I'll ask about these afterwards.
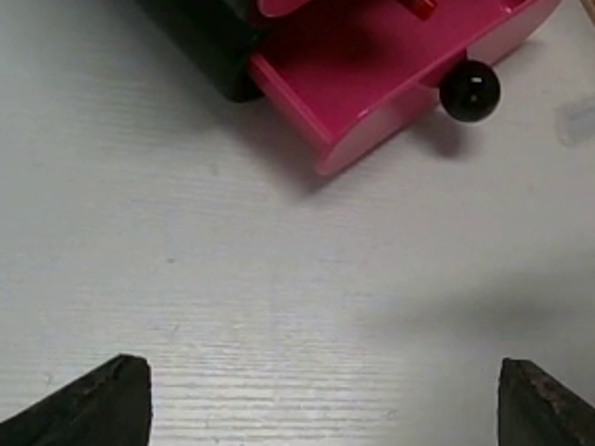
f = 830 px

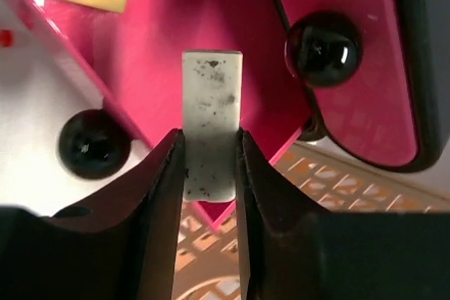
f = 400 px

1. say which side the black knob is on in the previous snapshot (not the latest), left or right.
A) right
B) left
A
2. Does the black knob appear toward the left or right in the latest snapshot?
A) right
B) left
A
